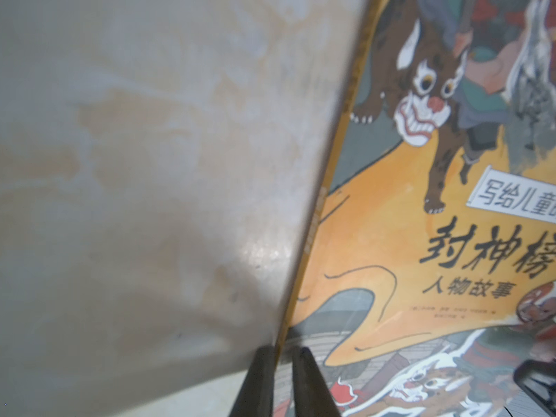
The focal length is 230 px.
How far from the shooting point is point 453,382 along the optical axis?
5.86 inches

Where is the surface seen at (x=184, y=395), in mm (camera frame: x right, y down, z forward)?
(-34, 64, 82)

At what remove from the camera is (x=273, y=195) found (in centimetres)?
6.2

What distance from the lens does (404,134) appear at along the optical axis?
0.216ft

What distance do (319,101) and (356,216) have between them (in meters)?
0.034

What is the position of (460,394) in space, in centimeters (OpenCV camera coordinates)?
(12.9, 12.3, 16.3)

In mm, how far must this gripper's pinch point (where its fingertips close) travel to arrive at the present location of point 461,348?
112

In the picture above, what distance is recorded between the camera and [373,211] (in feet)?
0.241

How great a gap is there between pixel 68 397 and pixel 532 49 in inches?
6.26

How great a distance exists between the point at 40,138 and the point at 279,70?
46 millimetres

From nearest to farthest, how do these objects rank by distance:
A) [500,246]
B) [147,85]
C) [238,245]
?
1. [147,85]
2. [238,245]
3. [500,246]

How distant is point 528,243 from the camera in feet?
0.337

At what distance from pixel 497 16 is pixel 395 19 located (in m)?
0.031

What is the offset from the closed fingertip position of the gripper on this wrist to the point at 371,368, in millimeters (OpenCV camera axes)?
(47, 19, 18)

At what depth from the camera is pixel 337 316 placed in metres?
0.088

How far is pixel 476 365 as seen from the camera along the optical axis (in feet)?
0.481

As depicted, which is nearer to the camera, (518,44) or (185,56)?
(185,56)

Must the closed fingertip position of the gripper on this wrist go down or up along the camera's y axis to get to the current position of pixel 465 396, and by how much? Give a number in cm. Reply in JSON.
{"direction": "down", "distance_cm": 7.4}

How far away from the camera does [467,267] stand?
99 millimetres

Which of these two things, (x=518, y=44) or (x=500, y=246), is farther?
(x=500, y=246)

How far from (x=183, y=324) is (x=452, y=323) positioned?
0.126 metres

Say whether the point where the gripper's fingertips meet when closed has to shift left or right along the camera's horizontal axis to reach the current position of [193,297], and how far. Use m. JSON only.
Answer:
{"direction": "left", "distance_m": 0.023}

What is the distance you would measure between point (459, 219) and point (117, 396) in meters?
0.128

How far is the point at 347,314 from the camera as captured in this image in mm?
90

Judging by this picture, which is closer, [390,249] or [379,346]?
[390,249]

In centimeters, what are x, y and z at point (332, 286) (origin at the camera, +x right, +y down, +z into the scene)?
(1.9, 2.6, 8.1)

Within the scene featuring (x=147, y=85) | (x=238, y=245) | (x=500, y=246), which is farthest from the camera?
(x=500, y=246)
